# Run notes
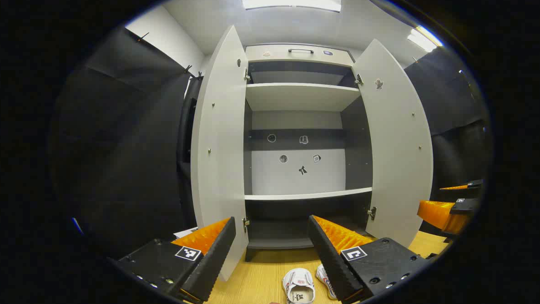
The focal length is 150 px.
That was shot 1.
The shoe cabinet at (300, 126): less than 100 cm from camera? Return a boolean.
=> True
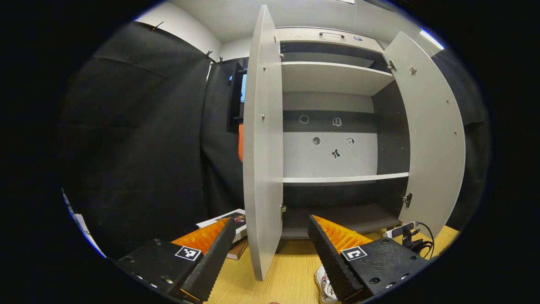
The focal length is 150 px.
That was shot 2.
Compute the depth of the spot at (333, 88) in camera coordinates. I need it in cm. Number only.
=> 58.8
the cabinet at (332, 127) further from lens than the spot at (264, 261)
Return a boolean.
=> True
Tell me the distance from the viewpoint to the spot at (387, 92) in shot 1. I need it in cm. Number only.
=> 30.8
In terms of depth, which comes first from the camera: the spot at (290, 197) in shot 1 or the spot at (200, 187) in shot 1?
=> spot at (200, 187) in shot 1
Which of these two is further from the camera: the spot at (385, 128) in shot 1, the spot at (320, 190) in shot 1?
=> spot at (320, 190) in shot 1
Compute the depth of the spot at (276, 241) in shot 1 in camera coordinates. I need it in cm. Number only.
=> 42.4
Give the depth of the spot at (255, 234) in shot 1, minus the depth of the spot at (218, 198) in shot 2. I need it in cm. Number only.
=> -40.9
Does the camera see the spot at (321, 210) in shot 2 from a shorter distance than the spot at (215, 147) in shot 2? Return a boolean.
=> True
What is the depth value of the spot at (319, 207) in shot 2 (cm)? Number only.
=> 58.9
